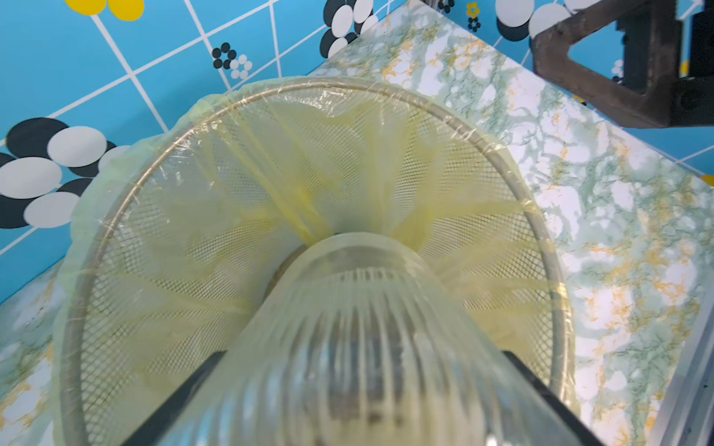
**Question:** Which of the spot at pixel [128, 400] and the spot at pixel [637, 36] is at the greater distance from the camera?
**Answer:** The spot at pixel [128, 400].

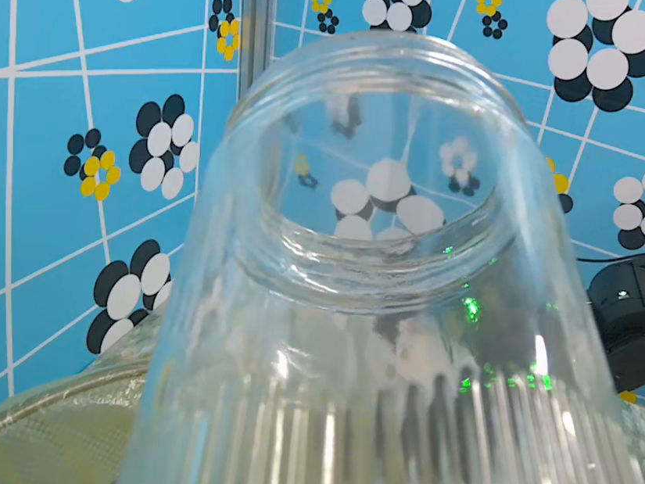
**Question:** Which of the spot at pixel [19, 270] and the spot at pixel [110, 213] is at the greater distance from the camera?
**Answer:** The spot at pixel [110, 213].

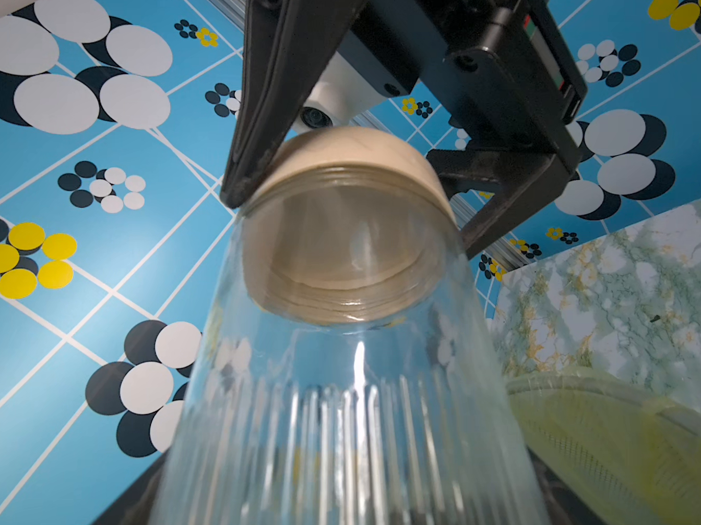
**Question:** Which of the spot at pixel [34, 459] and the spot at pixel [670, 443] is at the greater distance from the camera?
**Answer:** The spot at pixel [34, 459].

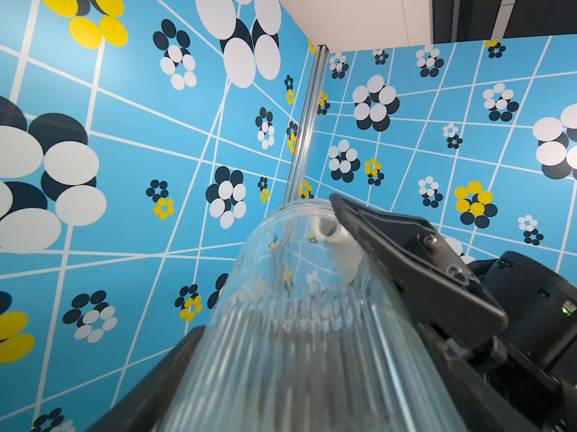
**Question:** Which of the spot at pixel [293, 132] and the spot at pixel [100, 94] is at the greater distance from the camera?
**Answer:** The spot at pixel [293, 132].

